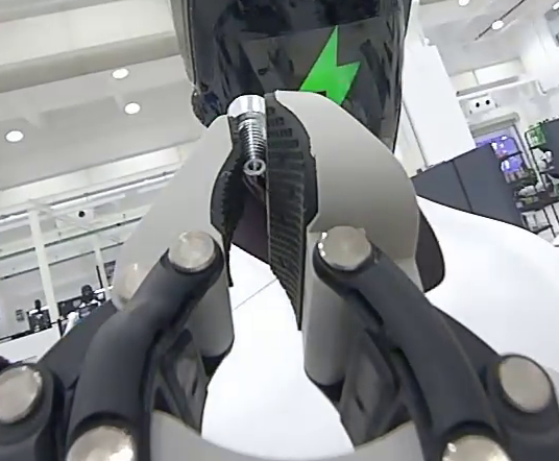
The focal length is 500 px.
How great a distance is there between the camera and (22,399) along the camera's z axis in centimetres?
7.4

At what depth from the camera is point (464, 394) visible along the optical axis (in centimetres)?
7.1

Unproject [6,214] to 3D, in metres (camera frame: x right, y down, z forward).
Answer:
(-3.600, -0.214, 6.609)

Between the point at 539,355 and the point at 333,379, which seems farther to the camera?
the point at 539,355

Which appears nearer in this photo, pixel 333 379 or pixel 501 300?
pixel 333 379

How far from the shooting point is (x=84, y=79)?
19.369 ft

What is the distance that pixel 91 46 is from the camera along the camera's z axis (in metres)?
5.033

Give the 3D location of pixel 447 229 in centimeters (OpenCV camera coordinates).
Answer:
(11.8, 0.0, 36.8)

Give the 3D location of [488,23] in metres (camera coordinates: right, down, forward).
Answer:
(2.882, -2.871, 6.542)

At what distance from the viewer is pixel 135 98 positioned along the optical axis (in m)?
6.476

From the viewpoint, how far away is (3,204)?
6701mm

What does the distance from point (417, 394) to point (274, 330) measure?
257 millimetres

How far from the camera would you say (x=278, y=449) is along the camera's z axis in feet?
0.945

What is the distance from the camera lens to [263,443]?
0.291m

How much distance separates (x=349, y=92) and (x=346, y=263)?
25.7 cm

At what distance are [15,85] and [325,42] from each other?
19.193 feet

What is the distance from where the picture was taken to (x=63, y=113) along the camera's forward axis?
21.282 ft

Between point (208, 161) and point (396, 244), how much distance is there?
45 millimetres

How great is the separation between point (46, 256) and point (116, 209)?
3.250 ft

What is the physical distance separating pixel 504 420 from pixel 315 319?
3.4 cm
